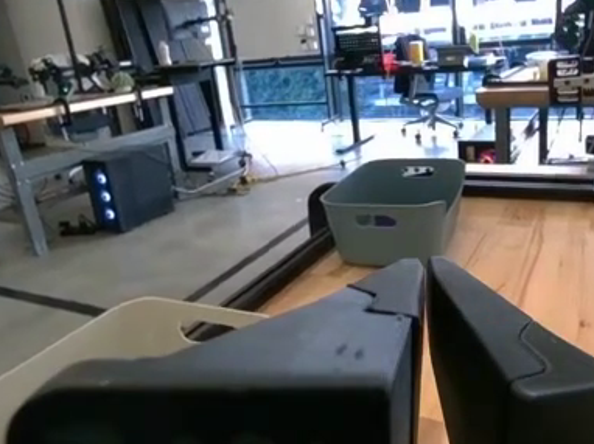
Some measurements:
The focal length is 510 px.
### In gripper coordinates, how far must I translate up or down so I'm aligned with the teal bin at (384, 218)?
Down 150 mm

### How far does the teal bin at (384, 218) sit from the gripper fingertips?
Approx. 421 mm

